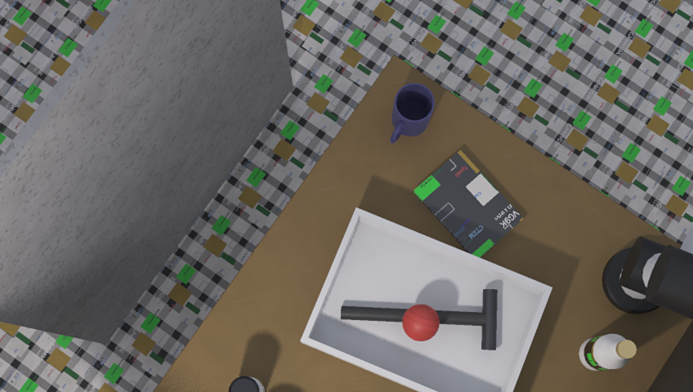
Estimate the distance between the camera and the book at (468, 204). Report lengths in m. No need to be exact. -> 2.1 m
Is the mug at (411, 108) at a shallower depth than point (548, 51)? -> Yes
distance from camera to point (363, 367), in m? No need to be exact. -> 2.0 m
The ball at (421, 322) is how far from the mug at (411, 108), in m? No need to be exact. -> 0.4 m
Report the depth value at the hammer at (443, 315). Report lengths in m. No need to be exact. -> 2.0 m
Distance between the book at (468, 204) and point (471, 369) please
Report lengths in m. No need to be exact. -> 0.3 m
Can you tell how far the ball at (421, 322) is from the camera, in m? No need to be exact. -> 2.0 m
